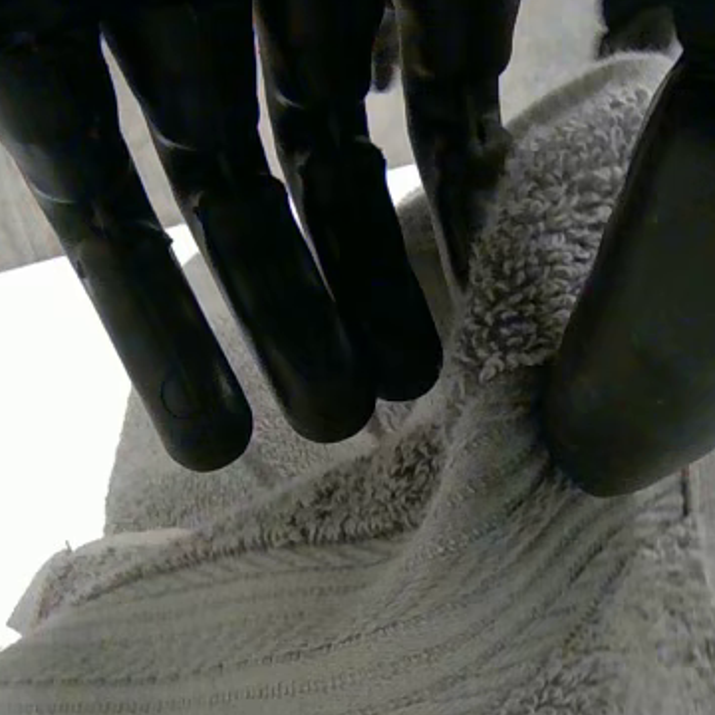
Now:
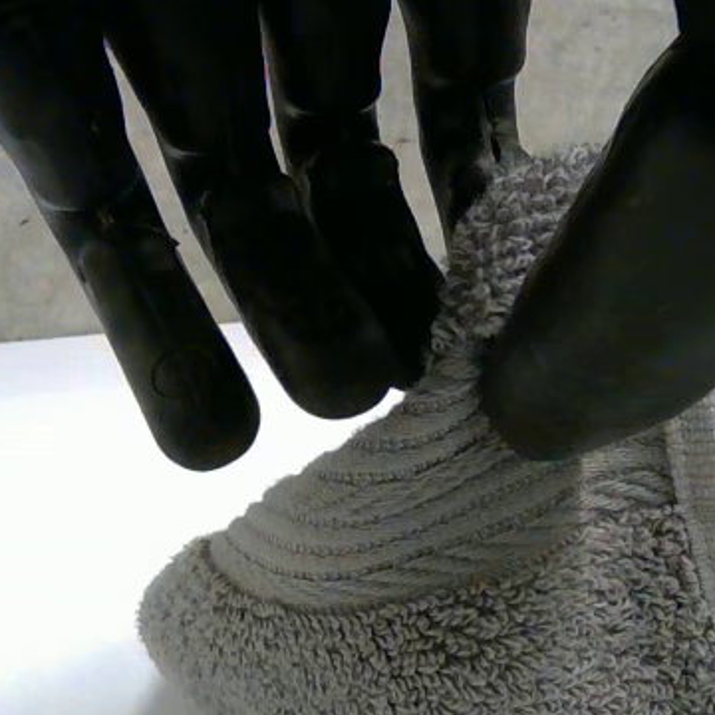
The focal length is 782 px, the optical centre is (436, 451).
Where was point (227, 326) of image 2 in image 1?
out of view
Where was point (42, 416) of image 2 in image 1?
out of view
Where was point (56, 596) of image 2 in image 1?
out of view
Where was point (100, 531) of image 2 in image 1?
out of view
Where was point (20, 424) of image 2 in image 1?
out of view
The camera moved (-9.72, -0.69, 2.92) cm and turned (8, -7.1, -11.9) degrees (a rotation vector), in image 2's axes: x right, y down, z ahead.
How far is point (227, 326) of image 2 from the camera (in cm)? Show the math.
In image 1: out of view, so can't triangulate
Depth by eye ~ 74.3 cm
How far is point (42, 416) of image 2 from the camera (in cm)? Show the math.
In image 1: out of view, so can't triangulate
Depth by eye ~ 50.6 cm
